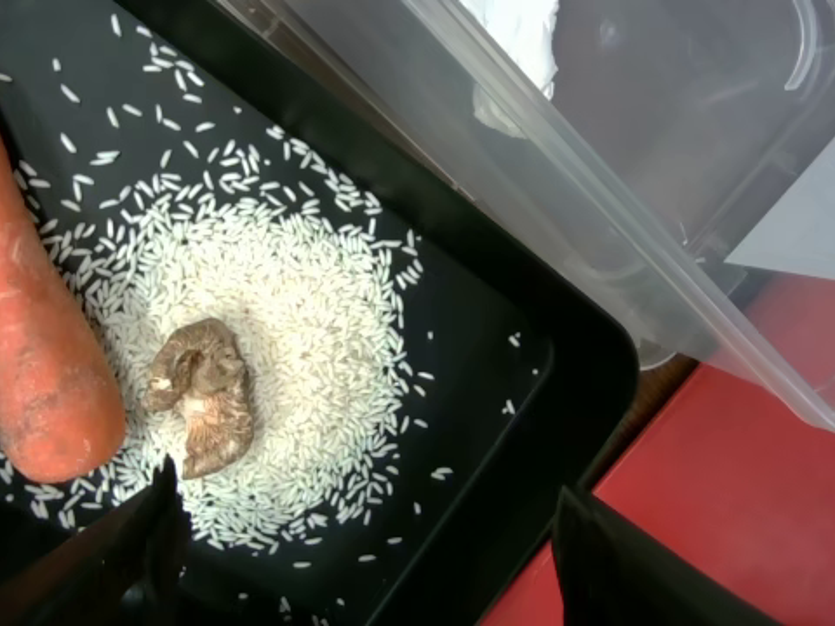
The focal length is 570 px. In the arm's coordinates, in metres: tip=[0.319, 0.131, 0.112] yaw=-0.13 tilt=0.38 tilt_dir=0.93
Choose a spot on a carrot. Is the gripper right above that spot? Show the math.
Carrot: pixel (53, 397)
Where the gripper would land: (305, 366)
Offset right in the image ≈ -0.076 m
Offset up in the image ≈ 0.000 m
Image right, in the arm's axes = (cos(yaw), sin(yaw)) = (cos(-0.13), sin(-0.13)) = (0.992, -0.130)
Image up, in the arm's axes = (-sin(yaw), cos(yaw)) = (0.130, 0.992)
Move = offset right × image right + offset up × image up = -0.076 × (0.992, -0.130) + 0.000 × (0.130, 0.992) = (-0.075, 0.010) m
Goal = tip + move = (0.319, 0.131) + (-0.075, 0.010) = (0.244, 0.141) m
Distance to move = √((-0.075)² + 0.010²) = 0.076 m
Lined up (within 0.02 m)? 0.076 ≥ 0.02, so no
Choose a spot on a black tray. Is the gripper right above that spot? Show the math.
Black tray: pixel (440, 583)
Where the gripper would land: (305, 366)
Offset right in the image ≈ 0.050 m
Offset up in the image ≈ -0.085 m
Image right, in the arm's axes = (cos(yaw), sin(yaw)) = (cos(-0.13), sin(-0.13)) = (0.992, -0.130)
Image up, in the arm's axes = (-sin(yaw), cos(yaw)) = (0.130, 0.992)
Move = offset right × image right + offset up × image up = 0.050 × (0.992, -0.130) + (-0.085) × (0.130, 0.992) = (0.039, -0.091) m
Goal = tip + move = (0.319, 0.131) + (0.039, -0.091) = (0.358, 0.040) m
Distance to move = √(0.039² + (-0.091)²) = 0.099 m
Lined up (within 0.02 m)? 0.099 ≥ 0.02, so no
